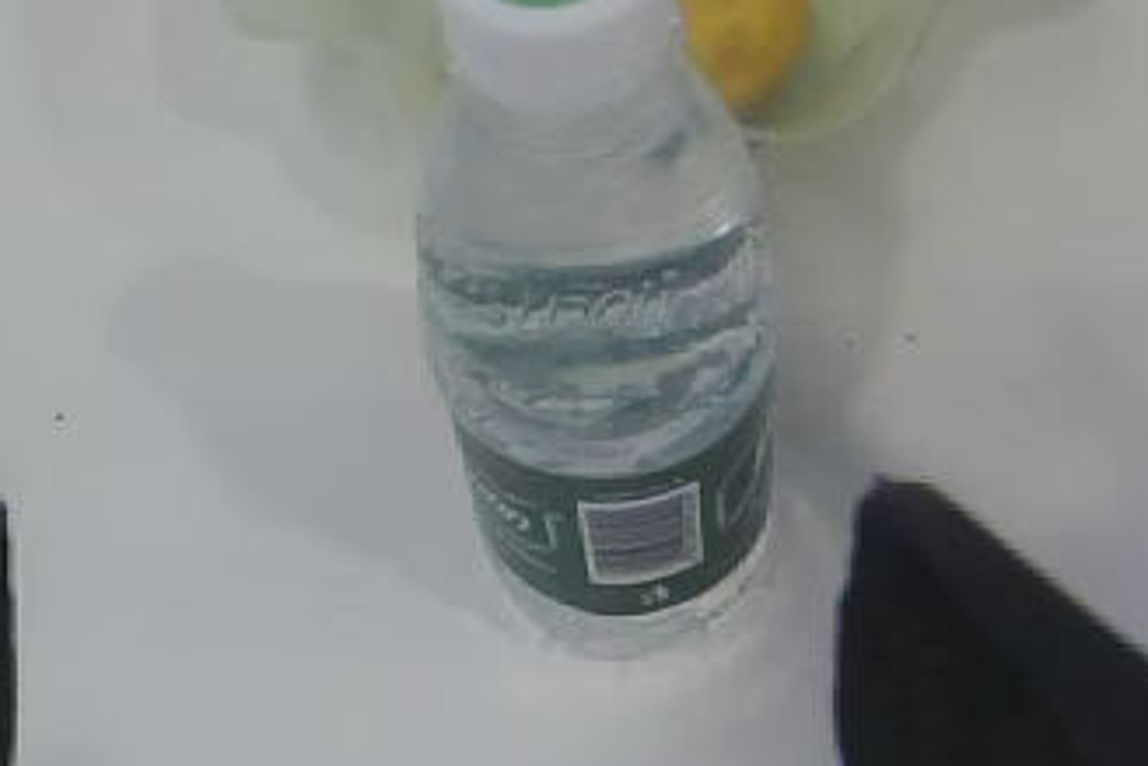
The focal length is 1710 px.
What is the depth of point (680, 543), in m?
0.307
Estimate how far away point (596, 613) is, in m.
0.326
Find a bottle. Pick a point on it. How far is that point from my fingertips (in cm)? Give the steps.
Where the fingertips would meet: pixel (423, 608), depth ≈ 12.0 cm
Bottle: pixel (593, 264), depth ≈ 25.3 cm
Ahead = object depth − fingertip depth = 25.3 − 12.0 = 13.3 cm
Right of the fingertips ≈ 2.7 cm
Down from the fingertips ≈ -1.6 cm
Total distance = √(ahead² + right² + down²) = √(13.3² + 2.7² + (-1.6)²) = 13.7 cm
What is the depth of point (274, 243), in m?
0.432
